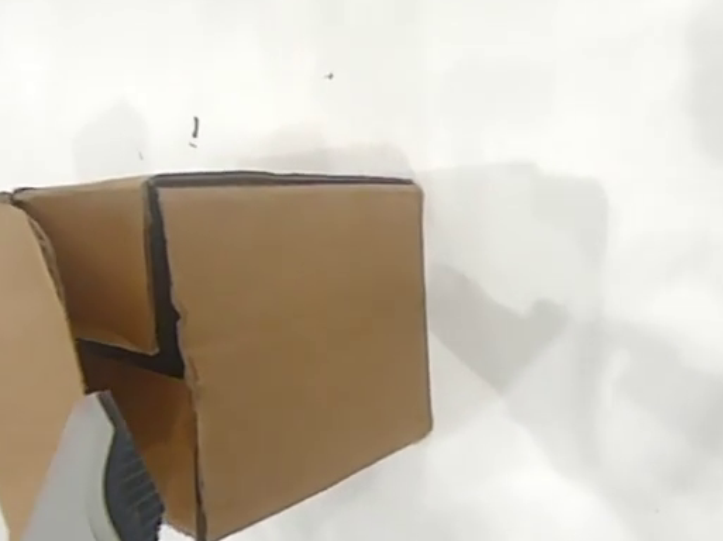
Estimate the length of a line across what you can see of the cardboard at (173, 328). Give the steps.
True span ≈ 7.6 cm
Opposite edges: (167, 176), (183, 530)
Span in the image = √((183 − 167)² + (530 − 176)²) = 354 px
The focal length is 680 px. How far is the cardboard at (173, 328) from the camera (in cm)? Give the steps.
Distance = focal length × true span ÷ span in the image = 680 × 7.6 ÷ 354 = 14.6 cm
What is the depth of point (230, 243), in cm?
13.9
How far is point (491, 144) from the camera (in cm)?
18.1
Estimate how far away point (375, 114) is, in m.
0.203
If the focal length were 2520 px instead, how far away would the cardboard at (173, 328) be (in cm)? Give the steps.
Distance = focal length × true span ÷ span in the image = 2520 × 7.6 ÷ 354 = 54.1 cm
